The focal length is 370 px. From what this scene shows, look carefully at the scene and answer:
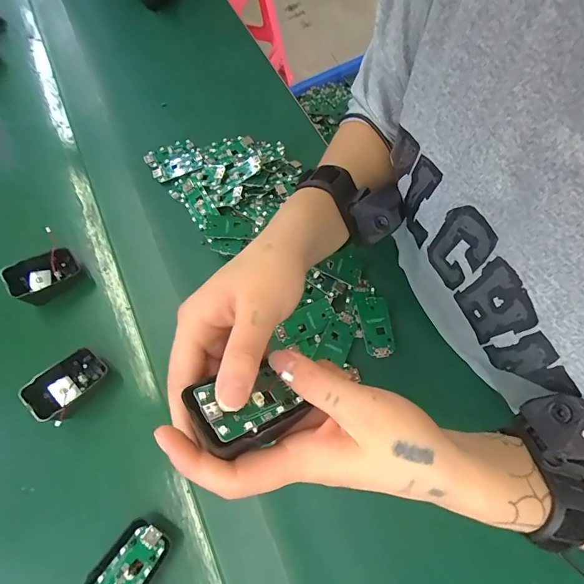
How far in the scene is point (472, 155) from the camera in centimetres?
21.0

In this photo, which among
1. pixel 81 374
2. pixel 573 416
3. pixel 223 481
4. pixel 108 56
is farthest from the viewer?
pixel 108 56

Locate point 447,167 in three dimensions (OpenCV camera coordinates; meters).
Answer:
(0.097, -0.078, 0.231)

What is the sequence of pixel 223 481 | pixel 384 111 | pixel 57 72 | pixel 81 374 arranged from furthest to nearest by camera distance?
1. pixel 57 72
2. pixel 81 374
3. pixel 384 111
4. pixel 223 481

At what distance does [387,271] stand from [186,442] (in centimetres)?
29.0

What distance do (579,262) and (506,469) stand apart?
0.117 meters

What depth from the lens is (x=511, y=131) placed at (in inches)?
7.38

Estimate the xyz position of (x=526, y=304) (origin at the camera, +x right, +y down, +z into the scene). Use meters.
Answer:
(0.136, 0.007, 0.215)

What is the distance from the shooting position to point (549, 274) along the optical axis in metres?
0.198

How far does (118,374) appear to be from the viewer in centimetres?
38.9

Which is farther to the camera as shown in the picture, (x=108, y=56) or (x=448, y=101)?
(x=108, y=56)

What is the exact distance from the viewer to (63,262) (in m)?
0.422

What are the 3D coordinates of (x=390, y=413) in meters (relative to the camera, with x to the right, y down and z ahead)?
(0.050, 0.062, 0.188)

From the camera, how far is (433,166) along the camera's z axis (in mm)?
241

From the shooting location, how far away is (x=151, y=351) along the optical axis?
41.1 cm

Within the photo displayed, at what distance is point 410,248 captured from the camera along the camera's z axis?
32.0 centimetres

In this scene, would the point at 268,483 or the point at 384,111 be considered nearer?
the point at 268,483

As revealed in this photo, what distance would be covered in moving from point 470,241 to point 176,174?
36.1 cm

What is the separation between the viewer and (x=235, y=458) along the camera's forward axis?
183mm

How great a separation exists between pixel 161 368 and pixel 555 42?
0.408 m

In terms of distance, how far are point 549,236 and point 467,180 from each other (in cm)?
5.6
